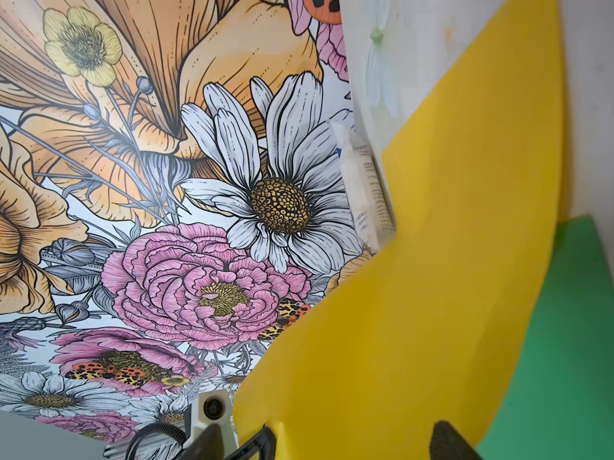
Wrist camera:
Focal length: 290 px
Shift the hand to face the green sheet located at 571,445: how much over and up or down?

The sideways and vertical offset from the gripper's axis to the green sheet is 10.0 centimeters to the right and 2.6 centimeters down.

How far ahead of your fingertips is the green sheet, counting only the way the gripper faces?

For the fingertips to be even with the green sheet, the arm must advance 1.5 centimeters.

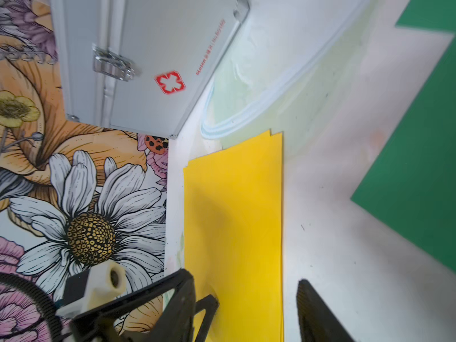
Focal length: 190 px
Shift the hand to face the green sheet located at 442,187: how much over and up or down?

The sideways and vertical offset from the gripper's axis to the green sheet located at 442,187 is 8.8 centimeters to the right and 4.6 centimeters up.

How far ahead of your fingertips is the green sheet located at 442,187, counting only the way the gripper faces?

For the fingertips to be even with the green sheet located at 442,187, the arm must advance 1.4 centimeters.

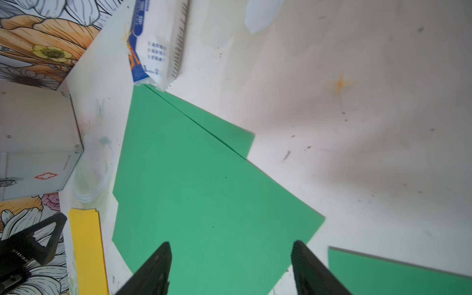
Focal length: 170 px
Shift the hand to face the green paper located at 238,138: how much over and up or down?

The sideways and vertical offset from the gripper's axis to the green paper located at 238,138 is 0.6 centimeters to the right and 2.5 centimeters up.

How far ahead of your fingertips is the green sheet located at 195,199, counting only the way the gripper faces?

For the fingertips to be even with the green sheet located at 195,199, the arm must advance 10.0 centimeters.

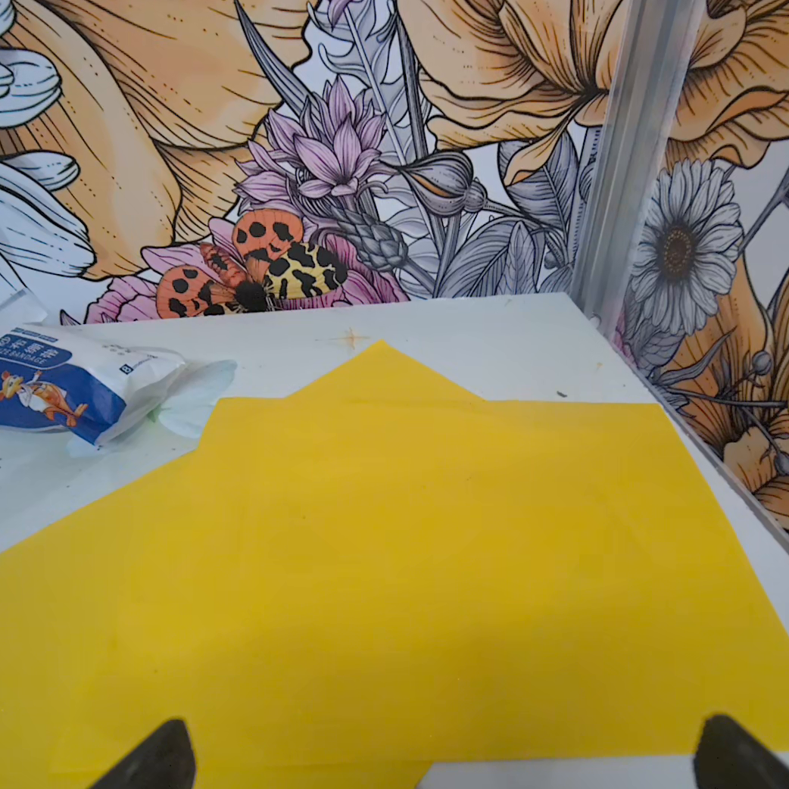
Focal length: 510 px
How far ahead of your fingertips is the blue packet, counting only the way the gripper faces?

For the fingertips to be even with the blue packet, the arm must advance 20.7 centimeters.

